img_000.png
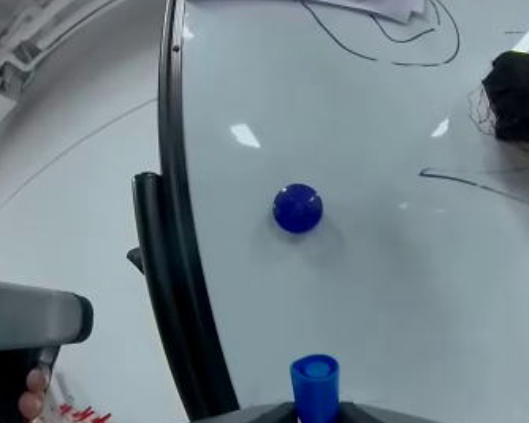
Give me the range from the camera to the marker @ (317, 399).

Roughly 3.0 inches.

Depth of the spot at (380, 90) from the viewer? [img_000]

Roughly 6.1 inches.

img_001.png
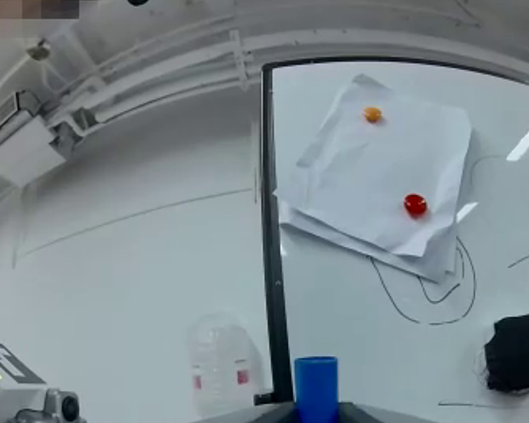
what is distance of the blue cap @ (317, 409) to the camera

Roughly 3.0 inches.

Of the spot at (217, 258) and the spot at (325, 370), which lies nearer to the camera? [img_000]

The spot at (325, 370).

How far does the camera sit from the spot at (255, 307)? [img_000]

Roughly 5.8 inches.

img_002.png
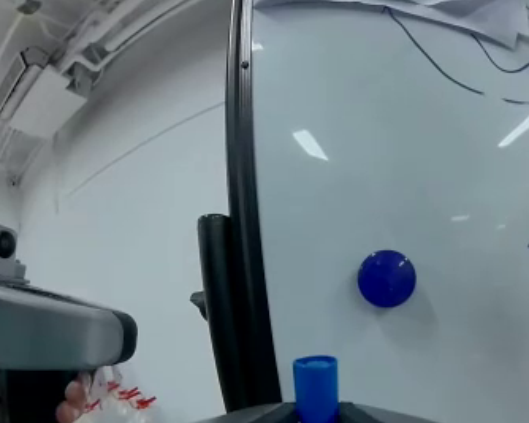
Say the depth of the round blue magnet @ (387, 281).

Roughly 4.0 inches.

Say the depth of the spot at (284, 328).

Roughly 5.0 inches.

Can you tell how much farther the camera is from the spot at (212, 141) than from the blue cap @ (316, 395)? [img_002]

Roughly 55.0 inches.

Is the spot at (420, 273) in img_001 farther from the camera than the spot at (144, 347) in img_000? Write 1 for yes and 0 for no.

0

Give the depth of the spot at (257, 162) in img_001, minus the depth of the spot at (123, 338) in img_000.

21.7 inches.

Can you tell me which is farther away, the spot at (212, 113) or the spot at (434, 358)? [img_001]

The spot at (212, 113).

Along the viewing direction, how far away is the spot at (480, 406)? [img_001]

Roughly 4.9 inches.

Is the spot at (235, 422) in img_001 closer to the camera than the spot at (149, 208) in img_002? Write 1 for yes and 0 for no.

1

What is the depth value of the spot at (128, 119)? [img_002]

Roughly 79.3 inches.

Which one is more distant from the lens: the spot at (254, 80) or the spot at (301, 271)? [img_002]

The spot at (254, 80).

